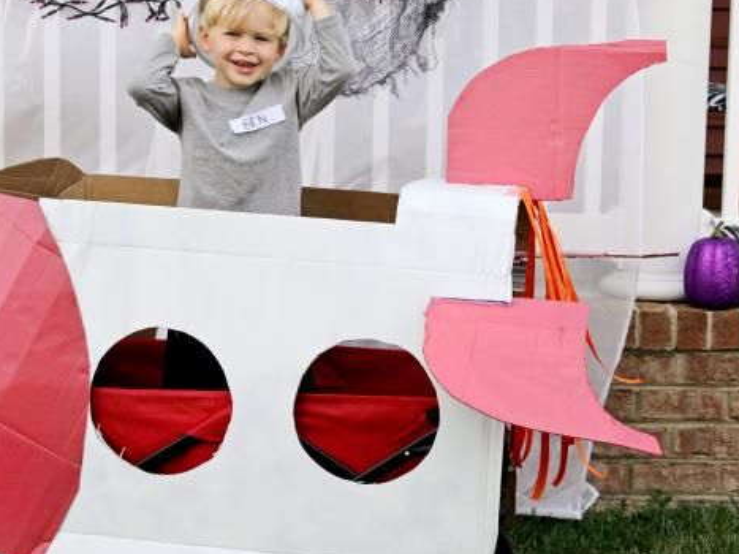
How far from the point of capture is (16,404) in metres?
2.23

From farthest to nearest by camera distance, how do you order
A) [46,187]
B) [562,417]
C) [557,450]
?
[557,450]
[46,187]
[562,417]

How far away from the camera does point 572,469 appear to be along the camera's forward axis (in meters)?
3.17

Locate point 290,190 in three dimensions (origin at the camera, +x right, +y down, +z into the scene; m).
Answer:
(-0.16, -0.17, 2.66)

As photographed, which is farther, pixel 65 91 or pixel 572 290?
pixel 65 91

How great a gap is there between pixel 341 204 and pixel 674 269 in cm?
95

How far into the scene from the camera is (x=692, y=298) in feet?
10.6

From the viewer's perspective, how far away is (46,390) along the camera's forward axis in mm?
2253

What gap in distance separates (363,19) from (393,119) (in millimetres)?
244

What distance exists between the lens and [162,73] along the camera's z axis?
102 inches

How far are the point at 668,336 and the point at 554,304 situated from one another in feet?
3.84

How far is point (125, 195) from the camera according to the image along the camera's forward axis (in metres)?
2.79

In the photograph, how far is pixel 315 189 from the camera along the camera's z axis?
109 inches

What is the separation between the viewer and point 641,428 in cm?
324

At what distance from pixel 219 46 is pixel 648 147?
117 centimetres

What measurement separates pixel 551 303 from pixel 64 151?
1483mm

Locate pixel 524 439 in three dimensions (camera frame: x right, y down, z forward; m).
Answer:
(0.30, 0.31, 2.64)

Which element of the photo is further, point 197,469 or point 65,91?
point 65,91

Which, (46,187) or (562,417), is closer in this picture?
(562,417)

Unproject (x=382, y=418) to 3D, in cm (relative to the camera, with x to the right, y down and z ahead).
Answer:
(2, 24, 234)

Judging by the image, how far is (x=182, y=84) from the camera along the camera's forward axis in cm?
266

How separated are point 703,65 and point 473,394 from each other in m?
1.50

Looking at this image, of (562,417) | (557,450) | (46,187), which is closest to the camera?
(562,417)
